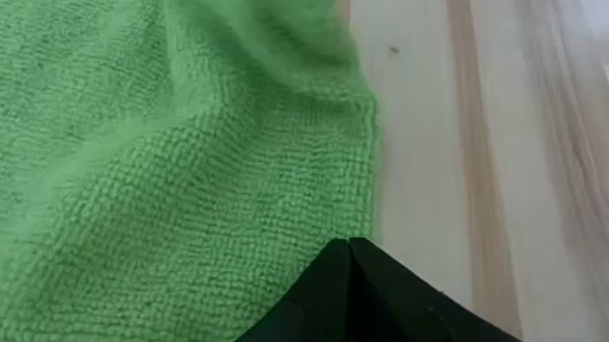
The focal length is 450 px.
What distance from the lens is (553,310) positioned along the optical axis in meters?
0.110

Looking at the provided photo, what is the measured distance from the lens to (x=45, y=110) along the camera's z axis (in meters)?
0.124

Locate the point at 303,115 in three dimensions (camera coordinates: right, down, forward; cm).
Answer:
(0.0, -1.6, 12.8)

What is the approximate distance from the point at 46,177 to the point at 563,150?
0.144m

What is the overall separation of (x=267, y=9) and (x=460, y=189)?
2.89 inches

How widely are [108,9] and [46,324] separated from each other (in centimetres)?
9.7

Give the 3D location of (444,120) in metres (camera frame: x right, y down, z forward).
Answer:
(0.042, -0.015, 0.137)

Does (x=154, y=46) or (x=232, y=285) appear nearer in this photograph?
(x=232, y=285)

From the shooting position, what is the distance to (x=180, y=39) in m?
0.128

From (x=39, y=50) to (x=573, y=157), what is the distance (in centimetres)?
16.2

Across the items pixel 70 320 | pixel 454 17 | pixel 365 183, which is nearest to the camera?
pixel 70 320

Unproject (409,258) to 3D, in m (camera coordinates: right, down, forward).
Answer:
(0.027, 0.022, 0.114)

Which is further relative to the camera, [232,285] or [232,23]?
[232,23]

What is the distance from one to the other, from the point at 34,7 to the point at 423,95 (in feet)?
0.411

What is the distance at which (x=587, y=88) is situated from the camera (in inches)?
5.80

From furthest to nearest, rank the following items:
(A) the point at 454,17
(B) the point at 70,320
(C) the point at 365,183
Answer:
(A) the point at 454,17 → (C) the point at 365,183 → (B) the point at 70,320

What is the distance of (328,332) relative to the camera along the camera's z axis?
0.061m

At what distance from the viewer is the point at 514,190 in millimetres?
126

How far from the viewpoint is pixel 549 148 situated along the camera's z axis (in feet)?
0.441

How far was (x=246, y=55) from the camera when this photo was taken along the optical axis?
5.04 inches

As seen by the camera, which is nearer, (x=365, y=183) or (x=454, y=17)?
(x=365, y=183)

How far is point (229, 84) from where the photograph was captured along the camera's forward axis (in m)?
0.122
